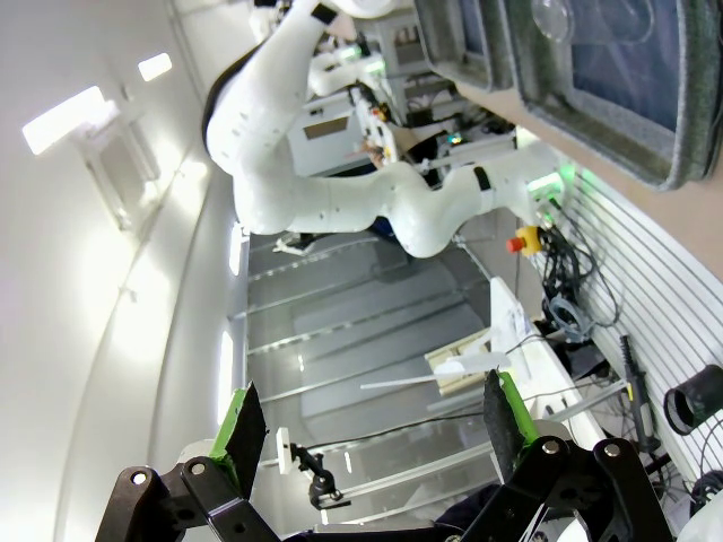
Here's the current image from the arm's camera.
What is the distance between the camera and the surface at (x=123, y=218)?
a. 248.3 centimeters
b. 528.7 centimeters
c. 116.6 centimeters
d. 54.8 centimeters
a. 248.3 centimeters
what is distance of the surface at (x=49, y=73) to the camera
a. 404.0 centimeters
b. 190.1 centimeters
b. 190.1 centimeters
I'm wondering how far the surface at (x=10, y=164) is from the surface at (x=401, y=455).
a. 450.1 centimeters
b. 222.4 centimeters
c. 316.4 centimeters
c. 316.4 centimeters
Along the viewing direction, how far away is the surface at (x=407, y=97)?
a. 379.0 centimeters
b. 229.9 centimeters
b. 229.9 centimeters
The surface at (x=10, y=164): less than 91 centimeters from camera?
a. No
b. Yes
a. No
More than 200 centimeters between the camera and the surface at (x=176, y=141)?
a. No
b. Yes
b. Yes
